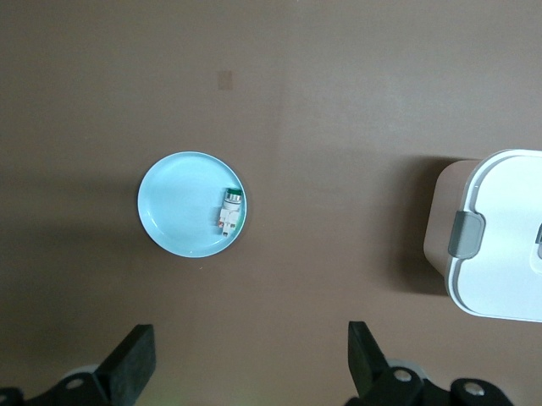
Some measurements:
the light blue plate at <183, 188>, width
Best guess: 18.5 cm.
